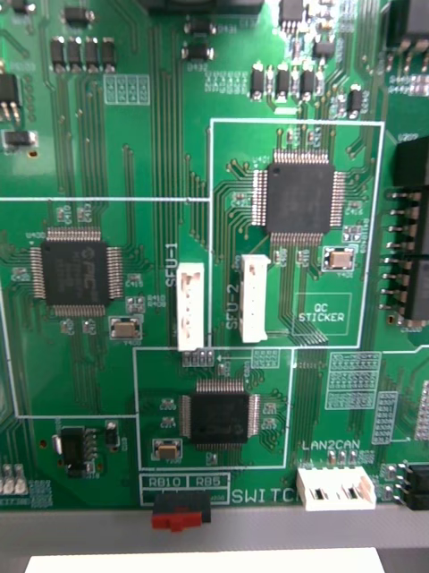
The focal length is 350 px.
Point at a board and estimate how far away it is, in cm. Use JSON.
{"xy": [151, 158], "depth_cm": 5.1}
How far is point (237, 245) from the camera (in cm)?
5.4
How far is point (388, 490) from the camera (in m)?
0.066
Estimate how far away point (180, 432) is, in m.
0.062
